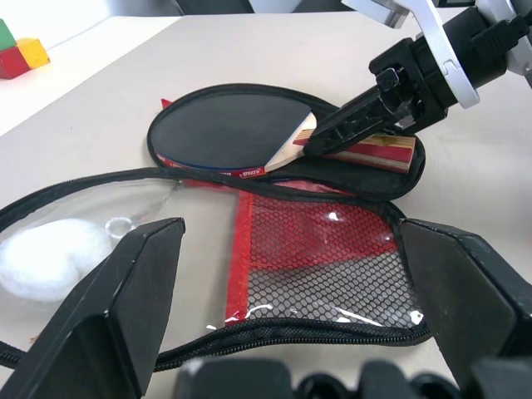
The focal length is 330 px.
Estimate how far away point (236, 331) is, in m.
0.153
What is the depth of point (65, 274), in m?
0.193
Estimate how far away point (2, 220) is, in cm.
20.3
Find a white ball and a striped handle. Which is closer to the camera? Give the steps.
White ball: pixel (46, 249), depth ≈ 19.2 cm
Striped handle: pixel (384, 153), depth ≈ 25.7 cm
Comparison: 19.2 < 25.7
Closer: white ball
